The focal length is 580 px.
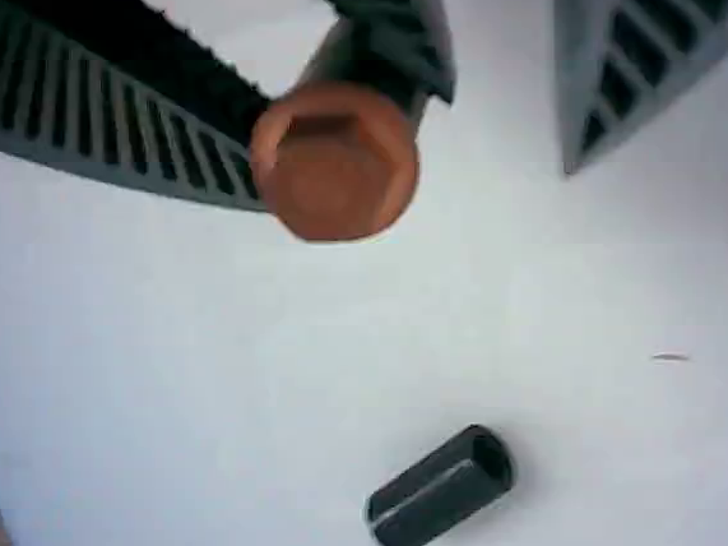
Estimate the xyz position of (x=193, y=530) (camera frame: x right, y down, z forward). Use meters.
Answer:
(-0.067, 0.100, 0.224)

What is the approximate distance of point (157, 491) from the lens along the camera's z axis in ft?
0.73

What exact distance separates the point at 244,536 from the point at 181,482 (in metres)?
0.03

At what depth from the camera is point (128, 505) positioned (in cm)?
21.8

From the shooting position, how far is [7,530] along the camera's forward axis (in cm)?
20.3

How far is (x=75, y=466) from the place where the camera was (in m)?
0.21

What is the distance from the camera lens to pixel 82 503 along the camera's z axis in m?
0.21

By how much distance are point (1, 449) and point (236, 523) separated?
0.300 feet

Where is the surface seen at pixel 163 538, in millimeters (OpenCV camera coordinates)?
(-77, 102, 220)

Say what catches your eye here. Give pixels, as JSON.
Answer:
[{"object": "loose sleeve", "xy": [441, 490]}, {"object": "bolt", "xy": [334, 163]}]

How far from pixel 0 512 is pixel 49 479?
0.73 inches

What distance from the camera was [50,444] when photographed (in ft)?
0.70

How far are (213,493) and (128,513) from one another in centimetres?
3.2

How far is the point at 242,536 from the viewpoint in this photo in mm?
229

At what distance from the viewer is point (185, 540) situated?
8.75 inches
